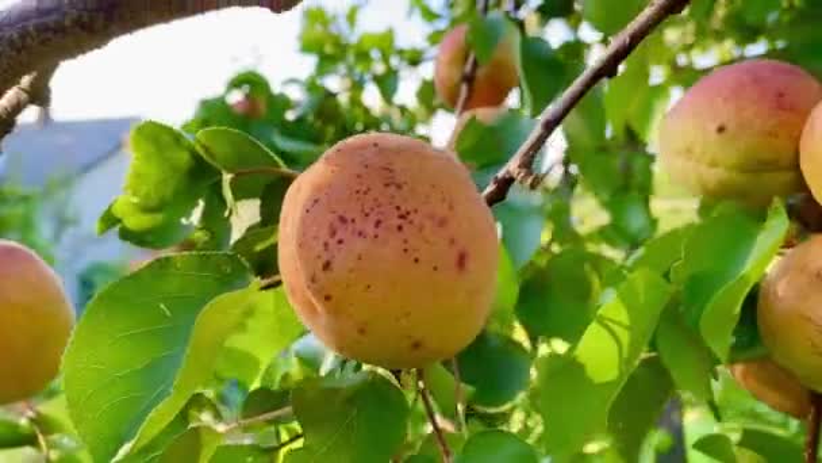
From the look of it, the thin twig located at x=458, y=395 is 417 mm from the camera.
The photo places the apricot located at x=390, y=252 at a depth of 352 mm.
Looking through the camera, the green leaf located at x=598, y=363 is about 385 mm away.
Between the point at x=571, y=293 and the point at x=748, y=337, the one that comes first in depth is the point at x=748, y=337.
